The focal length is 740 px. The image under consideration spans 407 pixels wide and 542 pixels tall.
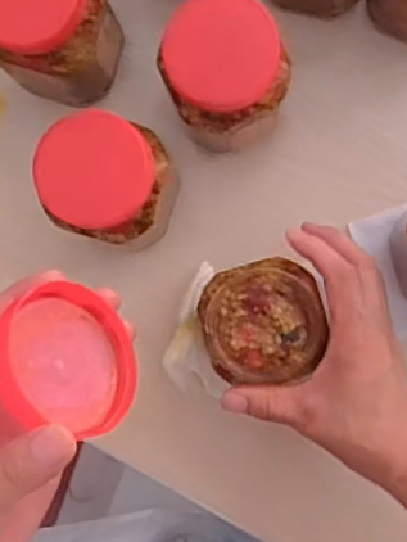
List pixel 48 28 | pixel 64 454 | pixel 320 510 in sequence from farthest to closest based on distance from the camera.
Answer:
pixel 320 510 > pixel 48 28 > pixel 64 454

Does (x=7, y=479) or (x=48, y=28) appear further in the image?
(x=48, y=28)

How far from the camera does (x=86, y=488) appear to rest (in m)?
1.03

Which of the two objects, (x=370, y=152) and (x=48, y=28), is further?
(x=370, y=152)

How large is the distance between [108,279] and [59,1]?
20.3 cm

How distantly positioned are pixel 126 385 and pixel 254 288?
11.7cm

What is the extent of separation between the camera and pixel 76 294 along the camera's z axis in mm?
359

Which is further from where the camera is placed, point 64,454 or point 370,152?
point 370,152

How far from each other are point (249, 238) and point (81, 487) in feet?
1.99

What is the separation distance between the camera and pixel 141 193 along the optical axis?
452mm

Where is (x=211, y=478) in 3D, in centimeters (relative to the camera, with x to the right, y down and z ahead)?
(0.6, 15.3, 54.6)

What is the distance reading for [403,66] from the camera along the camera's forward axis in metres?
0.56

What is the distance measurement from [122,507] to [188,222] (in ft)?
1.45

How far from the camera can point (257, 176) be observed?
0.57 m

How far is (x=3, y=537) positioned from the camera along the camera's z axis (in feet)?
1.13

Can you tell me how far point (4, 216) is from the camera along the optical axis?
57.0 centimetres

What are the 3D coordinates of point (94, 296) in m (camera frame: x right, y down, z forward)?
(-0.052, 0.012, 0.361)

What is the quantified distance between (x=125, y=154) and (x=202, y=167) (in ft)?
0.44

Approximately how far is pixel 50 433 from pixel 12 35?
0.26 m

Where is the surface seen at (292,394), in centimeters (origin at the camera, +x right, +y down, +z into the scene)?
(5.2, 7.3, 43.4)

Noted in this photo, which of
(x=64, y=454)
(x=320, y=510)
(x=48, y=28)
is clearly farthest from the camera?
(x=320, y=510)

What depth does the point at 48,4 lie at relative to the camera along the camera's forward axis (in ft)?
1.49

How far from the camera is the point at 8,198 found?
567mm
